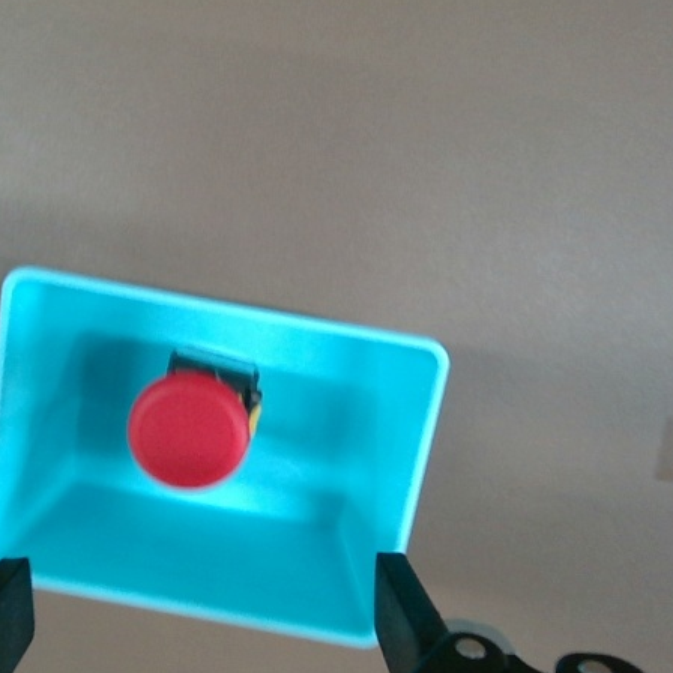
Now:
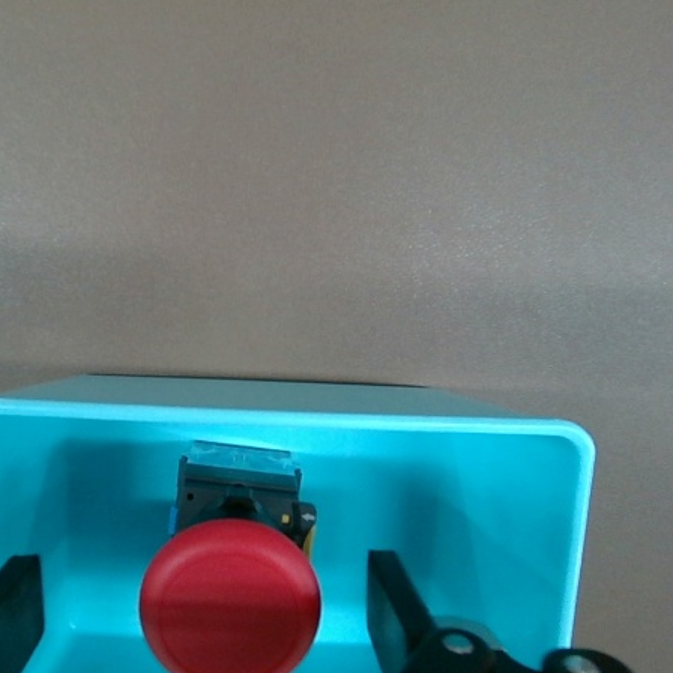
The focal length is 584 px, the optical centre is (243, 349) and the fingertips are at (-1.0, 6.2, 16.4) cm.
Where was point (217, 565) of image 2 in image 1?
[184, 401]
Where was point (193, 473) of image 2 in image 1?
[178, 359]
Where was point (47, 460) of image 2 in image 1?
[73, 341]
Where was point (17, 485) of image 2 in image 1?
[52, 351]
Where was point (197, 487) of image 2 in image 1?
[180, 367]
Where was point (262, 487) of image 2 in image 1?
[226, 375]
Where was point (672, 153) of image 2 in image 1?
[577, 175]
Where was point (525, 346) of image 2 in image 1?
[446, 308]
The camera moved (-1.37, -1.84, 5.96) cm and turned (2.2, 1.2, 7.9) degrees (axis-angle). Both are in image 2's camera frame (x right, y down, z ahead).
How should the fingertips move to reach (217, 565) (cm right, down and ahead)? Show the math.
In image 1: (184, 401)
Lens distortion: small
Without the rotation = (184, 401) rotated by (-2.2, -1.2, -7.9) degrees = (181, 432)
Parallax in y = 432 - 565 = -133 px
Pixels from centre = 432 - 349 = 83 px
Depth = (focal length * move down - pixels from centre * move ahead) / parallax = (584 * (-1.84) - 83 * 5.96) / (-133) = (-1074.56 - 494.68) / (-133) = -1569.24 / (-133) = 11.8 cm
Right of the camera = (x - centre x) * depth / focal length = (217 - 243) * 11.8 / 584 = -0.5 cm
Down from the camera = (y - centre y) * depth / focal length = (565 - 349) * 11.8 / 584 = 4.4 cm
From the fingertips = (right, down, depth) - fingertips = (-0.5, 4.4, 11.8) - (-1.0, 6.2, 16.4) = (0.5, -1.8, -4.6) cm
Between the fingers? no
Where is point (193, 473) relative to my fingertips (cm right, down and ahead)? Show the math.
In image 1: (178, 359)
Lens distortion: small
Without the rotation = (178, 359) rotated by (-2.2, -1.2, -7.9) degrees = (169, 391)
Parallax in y = 391 - 473 = -82 px
Pixels from centre = 391 - 349 = 42 px
Depth = (focal length * move down - pixels from centre * move ahead) / parallax = (584 * (-1.84) - 42 * 5.96) / (-82) = (-1074.56 - 250.32) / (-82) = -1324.88 / (-82) = 16.2 cm
Right of the camera = (x - centre x) * depth / focal length = (193 - 243) * 16.2 / 584 = -1.4 cm
Down from the camera = (y - centre y) * depth / focal length = (473 - 349) * 16.2 / 584 = 3.4 cm
From the fingertips = (right, down, depth) - fingertips = (-1.4, 3.4, 16.2) - (-1.0, 6.2, 16.4) = (-0.4, -2.8, -0.2) cm
Between the fingers? no
